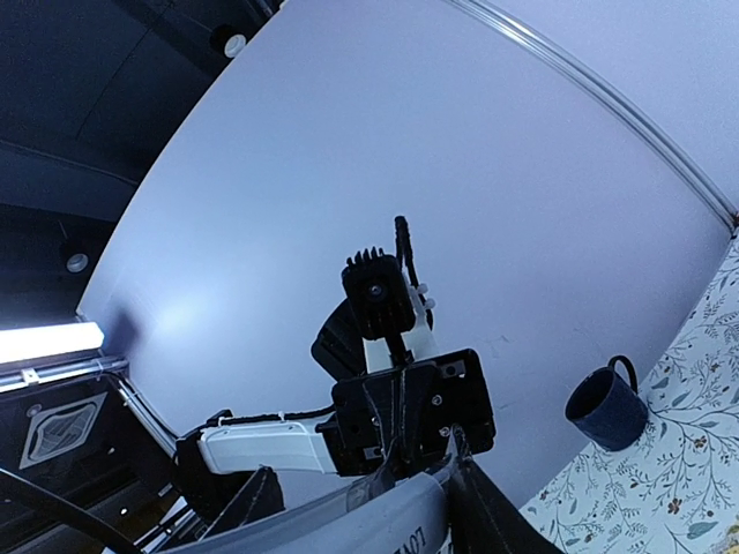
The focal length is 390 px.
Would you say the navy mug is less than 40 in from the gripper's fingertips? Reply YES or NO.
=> YES.
